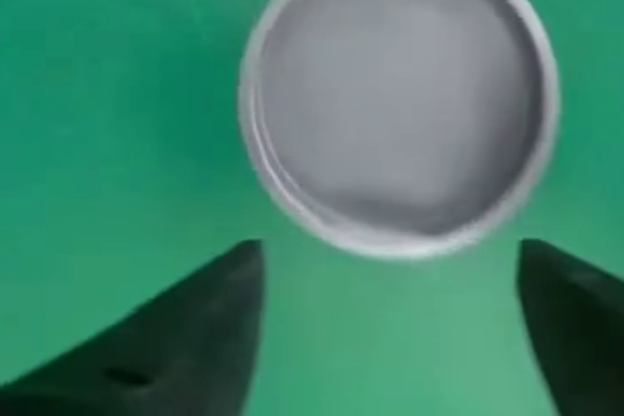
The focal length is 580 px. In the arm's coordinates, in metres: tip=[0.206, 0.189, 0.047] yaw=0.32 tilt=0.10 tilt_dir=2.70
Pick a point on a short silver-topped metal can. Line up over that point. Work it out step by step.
Short silver-topped metal can: pixel (397, 90)
Going straight down, the gripper lands at: (404, 227)
Error right in the picture ≈ -0.003 m
Error up in the picture ≈ 0.032 m
Picture right, in the arm's axes = (cos(yaw), sin(yaw)) = (cos(0.32), sin(0.32)) = (0.949, 0.315)
Picture up, in the arm's axes = (-sin(yaw), cos(yaw)) = (-0.315, 0.949)
Move = error right · picture right + error up · picture up = -0.003 · (0.949, 0.315) + 0.032 · (-0.315, 0.949) = (-0.013, 0.029) m
Target = tip + move = (0.206, 0.189) + (-0.013, 0.029) = (0.193, 0.218) m
Length of the move = √((-0.013)² + 0.029²) = 0.032 m
Lined up already (within 0.02 m)? 0.032 ≥ 0.02, so no
